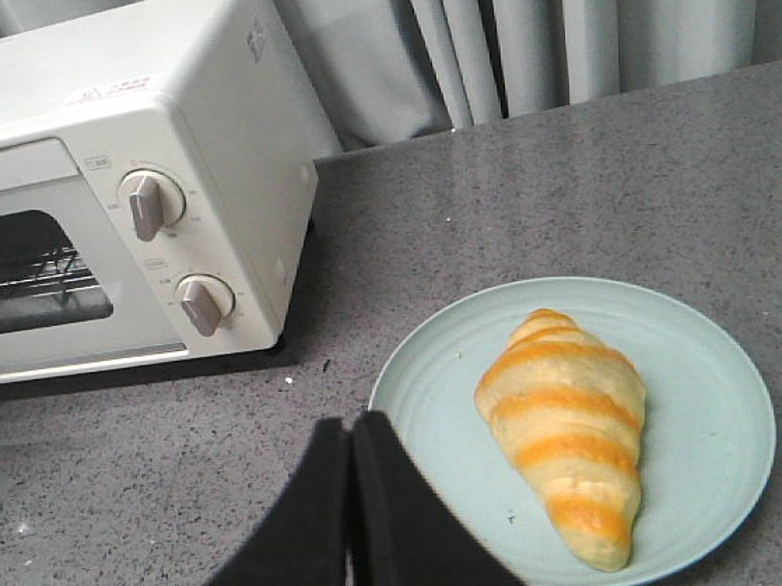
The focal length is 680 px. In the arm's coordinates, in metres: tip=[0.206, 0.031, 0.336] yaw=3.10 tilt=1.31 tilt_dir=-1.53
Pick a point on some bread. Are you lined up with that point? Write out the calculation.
Bread: pixel (560, 400)
Where the gripper would land, going straight down: below the picture
Offset right in the picture ≈ 0.051 m
Offset up in the picture ≈ 0.158 m
Picture right, in the arm's axes = (cos(yaw), sin(yaw)) = (cos(3.10), sin(3.10)) = (-0.999, 0.042)
Picture up, in the arm's axes = (-sin(yaw), cos(yaw)) = (-0.042, -0.999)
Move = offset right × picture right + offset up × picture up = 0.051 × (-0.999, 0.042) + 0.158 × (-0.042, -0.999) = (-0.058, -0.156) m
Goal = tip + move = (0.206, 0.031) + (-0.058, -0.156) = (0.148, -0.125) m
Length of the move = √((-0.058)² + (-0.156)²) = 0.166 m
Lined up (within 0.02 m)? 0.166 ≥ 0.02, so no
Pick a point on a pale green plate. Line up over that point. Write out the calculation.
Pale green plate: pixel (708, 441)
Where the gripper would land, going straight down: below the picture
Offset right in the picture ≈ 0.117 m
Offset up in the picture ≈ 0.151 m
Picture right, in the arm's axes = (cos(yaw), sin(yaw)) = (cos(3.10), sin(3.10)) = (-0.999, 0.042)
Picture up, in the arm's axes = (-sin(yaw), cos(yaw)) = (-0.042, -0.999)
Move = offset right × picture right + offset up × picture up = 0.117 × (-0.999, 0.042) + 0.151 × (-0.042, -0.999) = (-0.123, -0.146) m
Goal = tip + move = (0.206, 0.031) + (-0.123, -0.146) = (0.083, -0.115) m
Length of the move = √((-0.123)² + (-0.146)²) = 0.191 m
Already lined up (within 0.02 m)? 0.191 ≥ 0.02, so no
